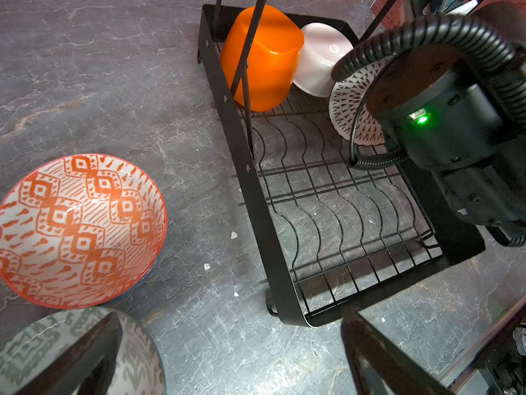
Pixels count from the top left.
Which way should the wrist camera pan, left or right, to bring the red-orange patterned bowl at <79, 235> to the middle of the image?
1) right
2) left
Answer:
2) left
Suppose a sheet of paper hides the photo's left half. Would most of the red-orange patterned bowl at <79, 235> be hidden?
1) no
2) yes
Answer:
2) yes
